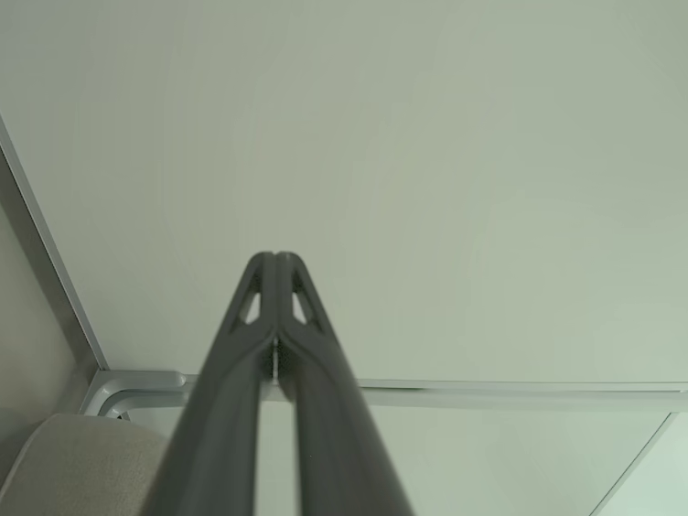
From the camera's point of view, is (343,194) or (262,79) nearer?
(262,79)

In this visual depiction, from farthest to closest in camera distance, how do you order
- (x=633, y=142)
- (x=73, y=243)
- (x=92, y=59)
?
(x=73, y=243) > (x=633, y=142) > (x=92, y=59)

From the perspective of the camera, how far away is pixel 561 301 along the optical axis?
2.504ft

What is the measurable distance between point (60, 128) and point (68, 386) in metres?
0.566

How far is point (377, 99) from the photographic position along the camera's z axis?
555mm

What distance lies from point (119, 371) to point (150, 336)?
5.80 inches

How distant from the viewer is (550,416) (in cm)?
92.1

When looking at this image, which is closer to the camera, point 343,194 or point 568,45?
point 568,45

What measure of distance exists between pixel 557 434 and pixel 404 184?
2.094 ft

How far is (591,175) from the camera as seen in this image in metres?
0.620

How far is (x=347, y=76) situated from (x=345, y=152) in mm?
100

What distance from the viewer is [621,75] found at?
0.540 meters

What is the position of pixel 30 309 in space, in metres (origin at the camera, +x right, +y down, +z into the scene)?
(-0.558, 0.095, 0.717)

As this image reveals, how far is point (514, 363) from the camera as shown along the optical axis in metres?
0.873

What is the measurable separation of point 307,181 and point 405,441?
24.37 inches

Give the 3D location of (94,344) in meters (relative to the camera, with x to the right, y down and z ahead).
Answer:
(-0.493, 0.174, 0.826)

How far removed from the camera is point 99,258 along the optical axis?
693 millimetres

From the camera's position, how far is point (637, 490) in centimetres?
108.5

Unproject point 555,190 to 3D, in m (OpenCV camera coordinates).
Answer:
(0.274, -0.090, 0.635)

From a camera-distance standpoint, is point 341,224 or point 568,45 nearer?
point 568,45

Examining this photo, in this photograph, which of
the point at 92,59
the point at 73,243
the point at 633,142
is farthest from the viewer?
the point at 73,243

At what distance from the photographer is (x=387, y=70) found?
0.534 m

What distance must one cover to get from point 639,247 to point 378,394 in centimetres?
48.9
